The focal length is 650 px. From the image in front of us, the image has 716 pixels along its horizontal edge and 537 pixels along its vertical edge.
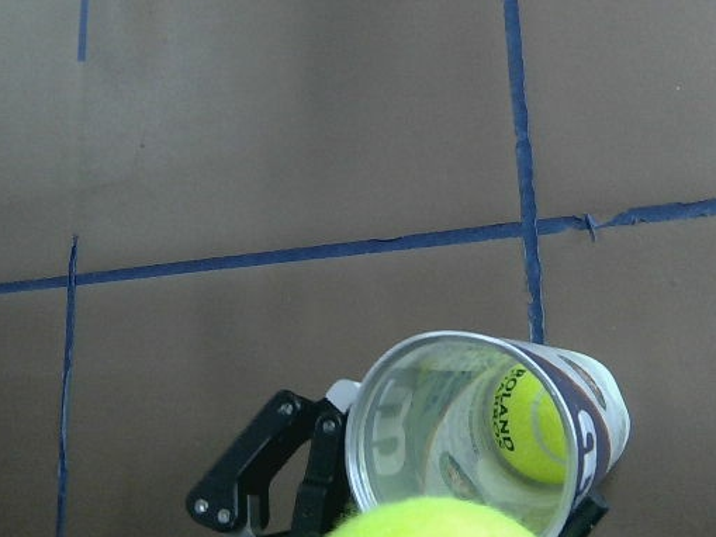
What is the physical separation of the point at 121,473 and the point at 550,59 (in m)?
0.45

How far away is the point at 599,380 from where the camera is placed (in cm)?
32.3

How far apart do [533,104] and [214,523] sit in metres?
0.32

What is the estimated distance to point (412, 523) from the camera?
133mm

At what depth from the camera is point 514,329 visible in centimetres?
40.7

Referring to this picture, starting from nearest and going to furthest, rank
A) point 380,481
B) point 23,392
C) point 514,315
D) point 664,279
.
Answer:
1. point 380,481
2. point 664,279
3. point 514,315
4. point 23,392

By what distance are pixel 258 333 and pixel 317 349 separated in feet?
0.17

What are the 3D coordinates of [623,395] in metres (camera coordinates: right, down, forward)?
(0.155, 0.074, 0.376)

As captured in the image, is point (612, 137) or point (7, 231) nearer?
point (612, 137)

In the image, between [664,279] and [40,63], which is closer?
[664,279]

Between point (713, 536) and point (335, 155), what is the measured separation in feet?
1.11

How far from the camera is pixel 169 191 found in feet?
1.79

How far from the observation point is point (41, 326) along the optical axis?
590 millimetres

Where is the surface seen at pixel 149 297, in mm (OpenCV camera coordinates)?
(-172, 24, 541)

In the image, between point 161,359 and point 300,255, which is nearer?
point 300,255

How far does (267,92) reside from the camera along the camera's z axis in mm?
516

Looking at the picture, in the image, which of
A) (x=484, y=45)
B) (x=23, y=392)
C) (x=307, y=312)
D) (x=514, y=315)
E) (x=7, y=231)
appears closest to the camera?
(x=514, y=315)

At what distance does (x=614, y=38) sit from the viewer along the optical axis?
405 mm

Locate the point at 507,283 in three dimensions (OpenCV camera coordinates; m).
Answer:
(0.095, 0.009, 0.414)

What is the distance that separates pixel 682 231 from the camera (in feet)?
1.22

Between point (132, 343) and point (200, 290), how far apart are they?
79 mm

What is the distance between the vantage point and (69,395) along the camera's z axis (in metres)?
0.56

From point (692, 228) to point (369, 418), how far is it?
0.25 m
